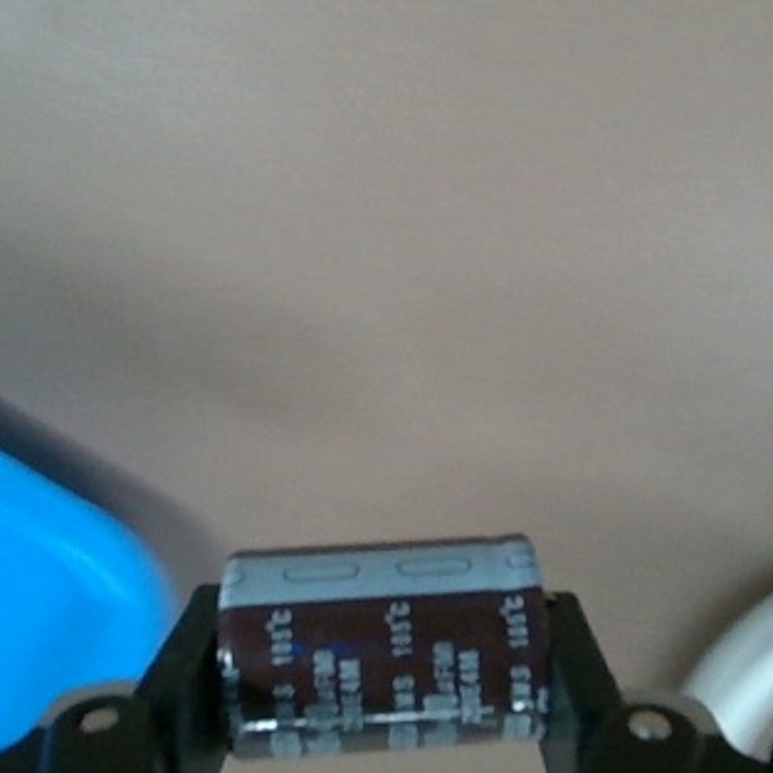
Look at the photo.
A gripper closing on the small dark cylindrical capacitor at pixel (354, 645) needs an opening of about 2.9 centimeters.
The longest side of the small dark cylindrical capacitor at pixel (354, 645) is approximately 4.8 centimeters.
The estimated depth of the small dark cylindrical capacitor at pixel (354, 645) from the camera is 13.8 centimeters.
